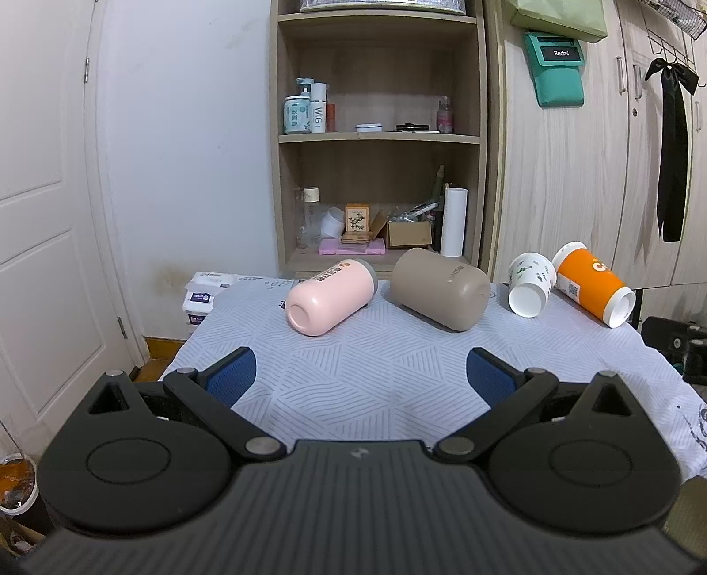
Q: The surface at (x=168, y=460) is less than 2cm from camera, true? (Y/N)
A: N
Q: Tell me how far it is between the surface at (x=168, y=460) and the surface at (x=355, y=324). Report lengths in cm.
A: Best guess: 33.8cm.
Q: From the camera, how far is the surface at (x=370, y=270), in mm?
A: The camera is 404mm from the surface at (x=370, y=270).
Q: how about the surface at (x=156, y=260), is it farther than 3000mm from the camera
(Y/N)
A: N
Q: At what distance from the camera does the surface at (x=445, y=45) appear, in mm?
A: Roughly 739mm from the viewpoint.
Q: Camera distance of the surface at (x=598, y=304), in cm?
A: Roughly 35.8cm.
